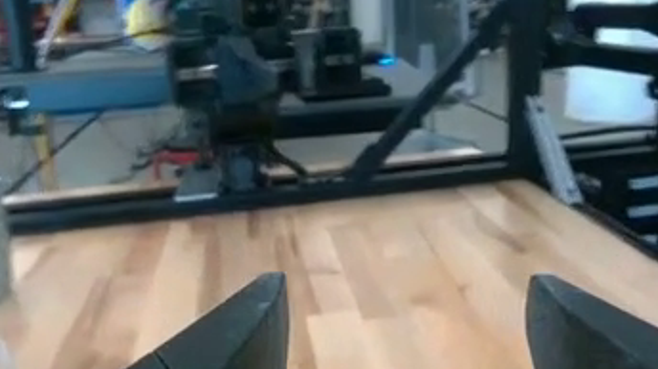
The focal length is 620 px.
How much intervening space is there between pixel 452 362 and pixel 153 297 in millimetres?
213

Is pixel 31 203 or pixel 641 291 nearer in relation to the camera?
pixel 641 291

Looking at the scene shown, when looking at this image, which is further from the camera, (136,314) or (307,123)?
(307,123)

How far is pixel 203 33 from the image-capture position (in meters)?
0.578

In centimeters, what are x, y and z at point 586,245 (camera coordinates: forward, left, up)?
(46.0, -19.5, -4.6)

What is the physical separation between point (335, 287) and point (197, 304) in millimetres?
94

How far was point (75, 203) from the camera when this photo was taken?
1.981 ft

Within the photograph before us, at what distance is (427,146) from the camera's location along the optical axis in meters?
0.730

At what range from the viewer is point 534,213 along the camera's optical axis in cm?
51.9

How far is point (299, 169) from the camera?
0.638m

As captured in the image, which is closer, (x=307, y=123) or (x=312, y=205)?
(x=312, y=205)

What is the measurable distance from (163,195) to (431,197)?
0.258 metres

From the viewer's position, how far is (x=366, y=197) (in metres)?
0.590

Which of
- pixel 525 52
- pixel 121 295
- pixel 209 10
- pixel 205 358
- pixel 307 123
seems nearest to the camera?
pixel 205 358

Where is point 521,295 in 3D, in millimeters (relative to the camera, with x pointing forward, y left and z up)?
(406, -128, -74)

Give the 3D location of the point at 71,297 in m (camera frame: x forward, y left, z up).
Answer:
(0.443, 0.182, -0.080)

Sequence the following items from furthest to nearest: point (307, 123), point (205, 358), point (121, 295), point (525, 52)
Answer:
point (307, 123) → point (525, 52) → point (121, 295) → point (205, 358)

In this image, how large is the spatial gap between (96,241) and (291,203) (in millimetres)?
172

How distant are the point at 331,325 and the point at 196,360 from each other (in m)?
0.325

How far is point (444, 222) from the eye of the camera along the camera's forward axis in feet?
1.680

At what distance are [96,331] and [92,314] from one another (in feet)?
0.075

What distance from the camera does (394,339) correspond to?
1.219 feet

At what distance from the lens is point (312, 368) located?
353mm
